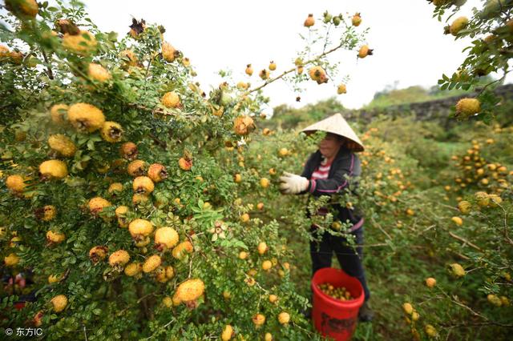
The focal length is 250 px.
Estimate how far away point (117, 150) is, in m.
0.845
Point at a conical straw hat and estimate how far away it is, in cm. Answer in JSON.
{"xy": [337, 129], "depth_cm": 168.6}
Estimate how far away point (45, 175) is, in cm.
73.9
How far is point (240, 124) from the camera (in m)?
0.949
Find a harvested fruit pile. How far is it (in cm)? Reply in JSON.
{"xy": [335, 291], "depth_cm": 171.5}
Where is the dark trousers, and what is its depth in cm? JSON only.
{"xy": [341, 254], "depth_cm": 176.6}
